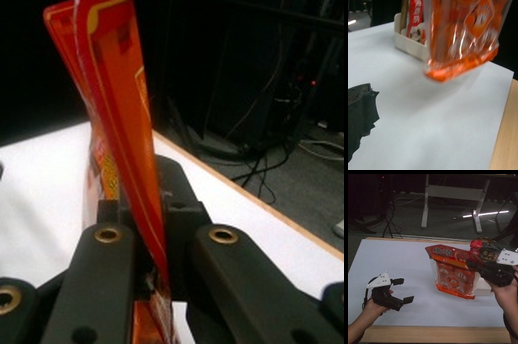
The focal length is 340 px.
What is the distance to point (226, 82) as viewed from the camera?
62.10 inches

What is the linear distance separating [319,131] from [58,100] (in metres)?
1.709

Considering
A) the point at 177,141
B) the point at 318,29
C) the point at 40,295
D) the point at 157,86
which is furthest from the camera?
the point at 177,141

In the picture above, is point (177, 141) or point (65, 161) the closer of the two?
point (65, 161)

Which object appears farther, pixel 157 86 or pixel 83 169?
pixel 157 86

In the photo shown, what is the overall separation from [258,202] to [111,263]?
0.550 metres

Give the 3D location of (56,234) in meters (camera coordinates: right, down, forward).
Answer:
(-0.166, 0.090, 0.460)

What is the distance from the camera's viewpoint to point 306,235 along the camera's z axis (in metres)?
0.545

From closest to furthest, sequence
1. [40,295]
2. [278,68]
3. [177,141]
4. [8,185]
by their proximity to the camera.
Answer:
[40,295], [8,185], [278,68], [177,141]

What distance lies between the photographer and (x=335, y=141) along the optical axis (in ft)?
7.148

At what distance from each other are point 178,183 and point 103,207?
0.022 m

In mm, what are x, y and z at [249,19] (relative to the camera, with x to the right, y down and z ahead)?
(304, -616, 1404)

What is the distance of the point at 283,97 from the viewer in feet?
6.086

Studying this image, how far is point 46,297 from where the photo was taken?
61 millimetres

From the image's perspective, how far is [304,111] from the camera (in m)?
1.700

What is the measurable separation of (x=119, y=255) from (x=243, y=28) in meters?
1.519

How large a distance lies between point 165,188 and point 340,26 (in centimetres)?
116.0

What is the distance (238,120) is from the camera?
1.730 meters

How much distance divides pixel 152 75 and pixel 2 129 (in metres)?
0.850

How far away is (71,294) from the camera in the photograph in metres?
0.055

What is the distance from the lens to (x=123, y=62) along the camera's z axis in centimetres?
6.5

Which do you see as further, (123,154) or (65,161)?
(65,161)

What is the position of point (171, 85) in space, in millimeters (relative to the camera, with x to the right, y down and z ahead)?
(-10, -445, 1729)
